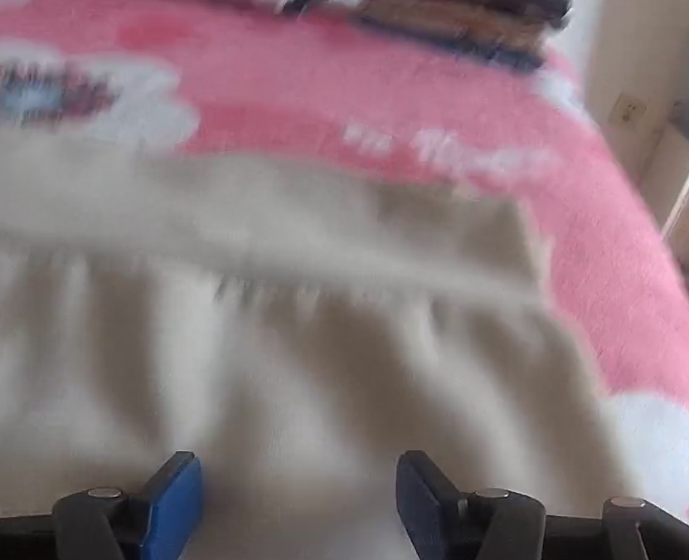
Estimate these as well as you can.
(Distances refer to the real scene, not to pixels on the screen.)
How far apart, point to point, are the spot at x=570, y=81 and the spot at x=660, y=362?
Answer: around 59.3 cm
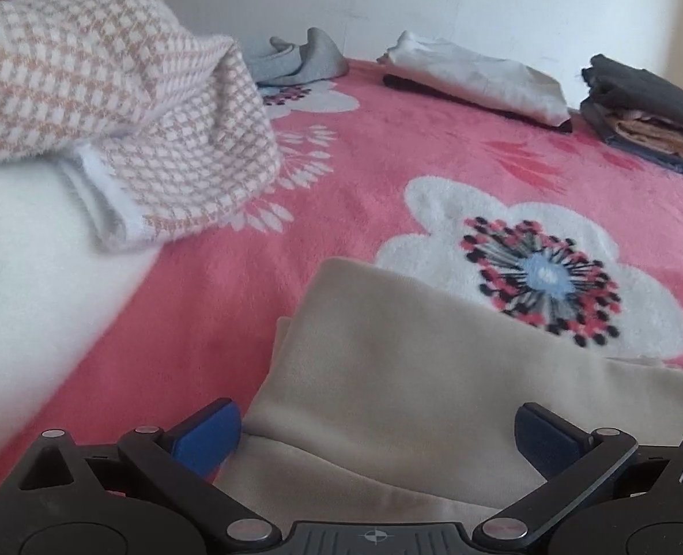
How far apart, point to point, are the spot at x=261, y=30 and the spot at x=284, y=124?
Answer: around 129.3 cm
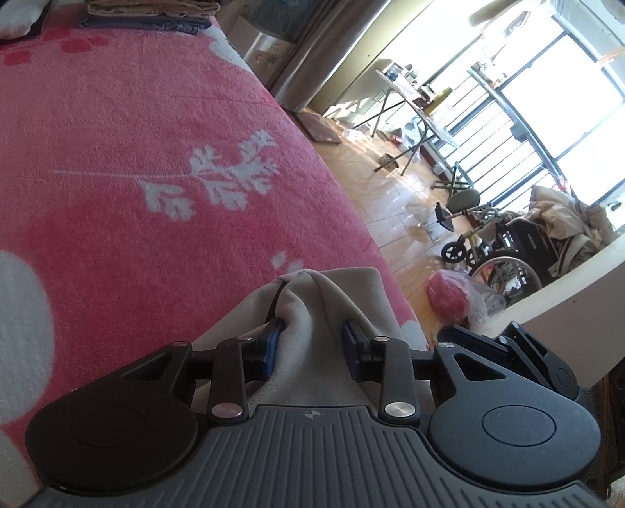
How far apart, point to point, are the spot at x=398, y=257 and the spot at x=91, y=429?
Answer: around 145.2 cm
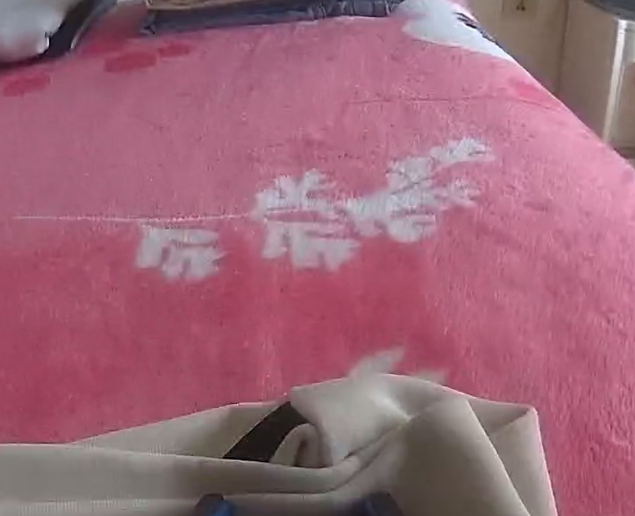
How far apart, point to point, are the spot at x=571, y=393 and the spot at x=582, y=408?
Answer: around 0.6 cm
